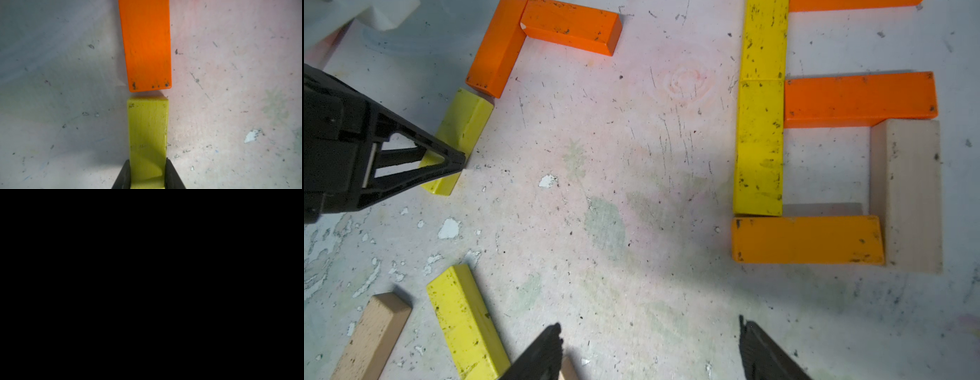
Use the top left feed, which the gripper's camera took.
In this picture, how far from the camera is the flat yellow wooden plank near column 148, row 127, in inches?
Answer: Approx. 3 in
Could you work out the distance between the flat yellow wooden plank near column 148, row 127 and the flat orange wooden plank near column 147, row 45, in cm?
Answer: Approx. 5 cm
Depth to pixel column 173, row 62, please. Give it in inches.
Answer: Approx. 3 in
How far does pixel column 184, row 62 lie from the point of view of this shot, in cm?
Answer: Approx. 8 cm
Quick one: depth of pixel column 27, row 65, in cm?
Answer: Approx. 8 cm
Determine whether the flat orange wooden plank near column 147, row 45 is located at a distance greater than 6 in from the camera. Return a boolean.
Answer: False
